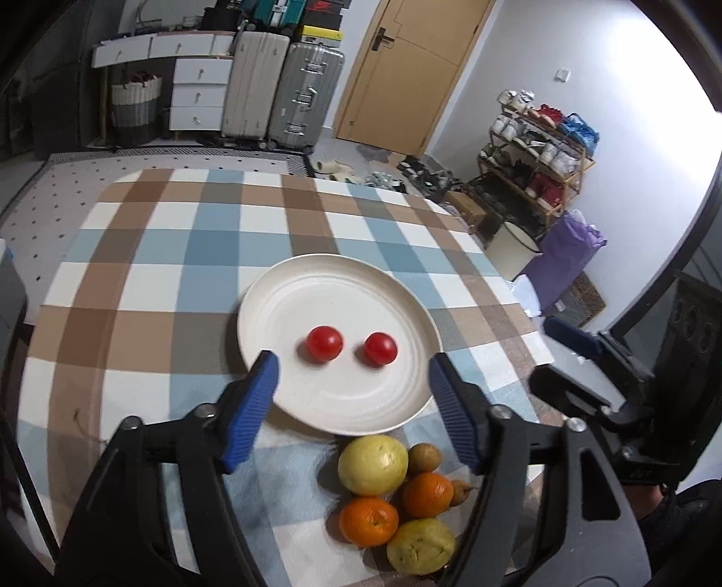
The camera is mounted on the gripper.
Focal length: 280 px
**Question:** Is the shoe rack at (537, 154) out past 2.3 ft from the camera?
**Answer:** yep

**Question:** The surface at (275, 134) is further than the surface at (307, 484) by how much?
**Answer:** 4.4 ft

**Question:** Is the surface at (486, 97) in excess of 2.7 ft from the lens?
**Answer:** yep

**Question:** Please estimate how far the shoe rack at (537, 154) lies from the surface at (376, 90).
**Answer:** 4.5 ft

**Question:** is the surface at (376, 90) more distant from the lens than the surface at (153, 107)
**Answer:** yep

**Question:** what is distance between the surface at (167, 184) and the surface at (307, 484)
**Answer:** 1.4 ft

**Question:** What distance separates the surface at (469, 198) from the camera?
**Answer:** 5.3 ft

